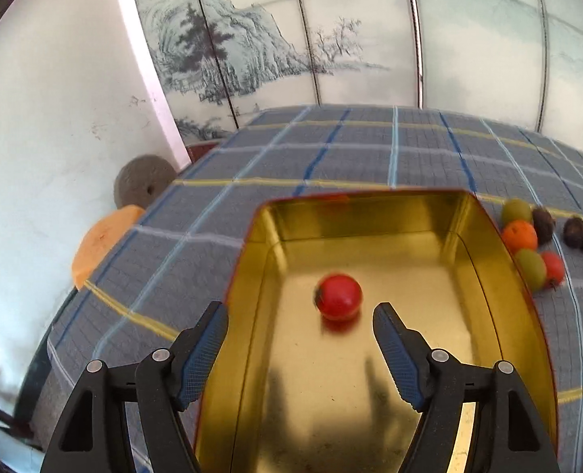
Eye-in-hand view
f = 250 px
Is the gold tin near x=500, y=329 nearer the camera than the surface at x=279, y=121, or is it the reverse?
The gold tin near x=500, y=329 is the nearer one.
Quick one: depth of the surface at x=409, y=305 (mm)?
159 millimetres, roughly.
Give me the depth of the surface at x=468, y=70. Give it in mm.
519 millimetres or so.
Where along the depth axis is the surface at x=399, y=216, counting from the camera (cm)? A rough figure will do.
Around 19 centimetres.
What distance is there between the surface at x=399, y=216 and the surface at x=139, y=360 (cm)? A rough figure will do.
About 25 centimetres.
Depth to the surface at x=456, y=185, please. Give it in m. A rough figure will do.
Close to 0.24 metres.
